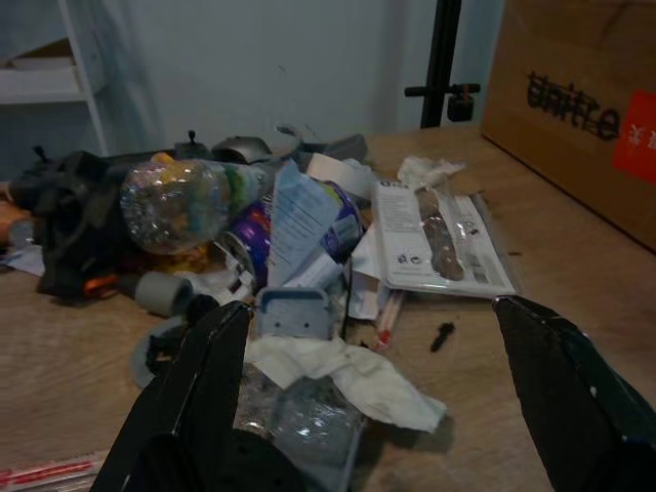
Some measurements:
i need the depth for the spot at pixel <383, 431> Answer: 22.6 cm
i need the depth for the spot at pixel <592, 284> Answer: 33.2 cm
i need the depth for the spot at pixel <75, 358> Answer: 26.1 cm
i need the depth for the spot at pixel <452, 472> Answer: 20.7 cm
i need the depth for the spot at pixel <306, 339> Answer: 23.6 cm
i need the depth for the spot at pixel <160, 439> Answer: 6.3 cm
